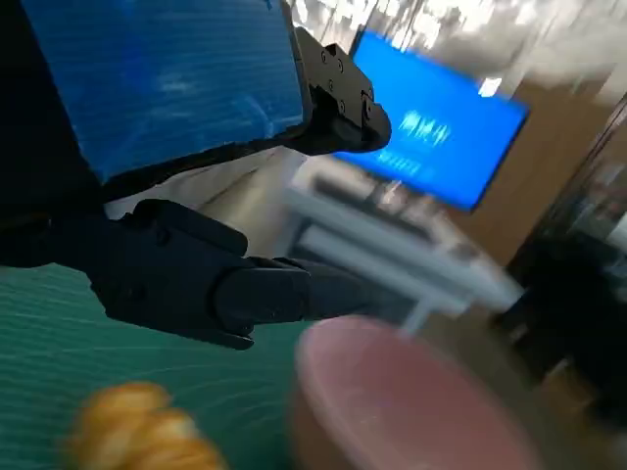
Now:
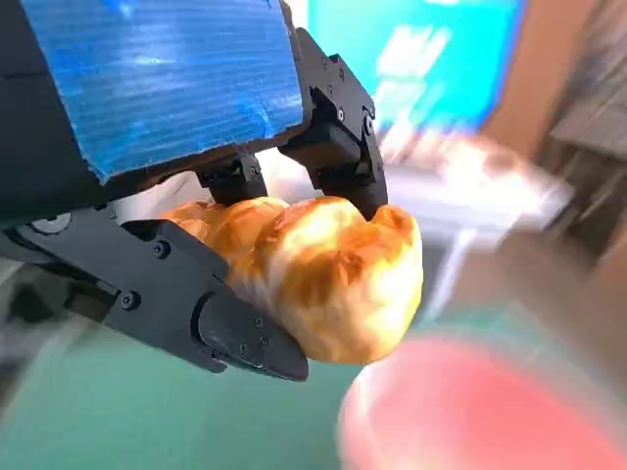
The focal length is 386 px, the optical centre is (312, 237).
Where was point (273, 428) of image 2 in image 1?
[219, 369]
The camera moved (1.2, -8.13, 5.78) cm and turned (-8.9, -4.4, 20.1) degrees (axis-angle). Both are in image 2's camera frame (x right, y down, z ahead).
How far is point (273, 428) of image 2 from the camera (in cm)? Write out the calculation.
In image 1: (219, 369)
Lens distortion: small
Corrected for the turn = (219, 369) rotated by (8.9, 4.4, -20.1) degrees = (291, 322)
Shift in y = 322 - 428 = -106 px
Pixels from centre = 322 - 237 = 85 px
Depth = (focal length * move down - pixels from centre * move ahead) / shift = (386 * (-8.13) - 85 * 5.78) / (-106) = (-3138.18 - 491.3) / (-106) = -3629.48 / (-106) = 34.2 cm
